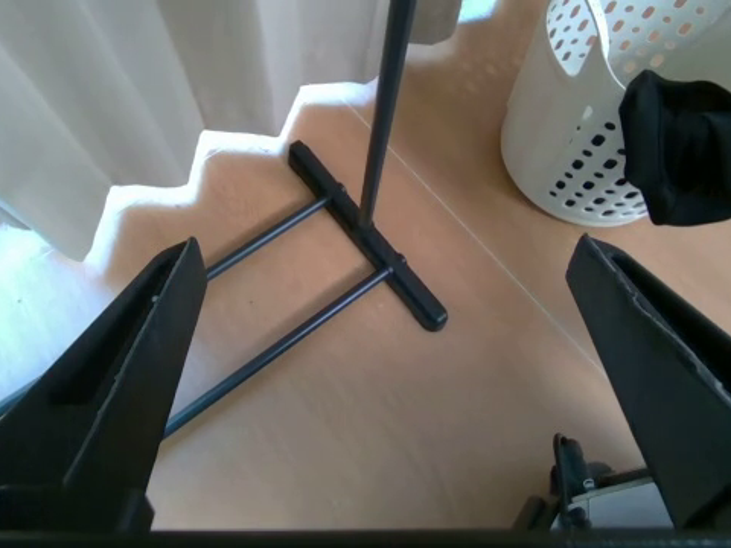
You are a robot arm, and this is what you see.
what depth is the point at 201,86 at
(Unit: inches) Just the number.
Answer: 30.1
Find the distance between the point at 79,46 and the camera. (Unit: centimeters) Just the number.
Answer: 53.0
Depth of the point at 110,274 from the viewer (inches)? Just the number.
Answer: 31.3
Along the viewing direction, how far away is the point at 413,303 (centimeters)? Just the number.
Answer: 79.7
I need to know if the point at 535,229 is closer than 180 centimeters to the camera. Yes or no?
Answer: yes
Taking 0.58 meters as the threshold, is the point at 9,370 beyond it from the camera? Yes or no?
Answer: yes
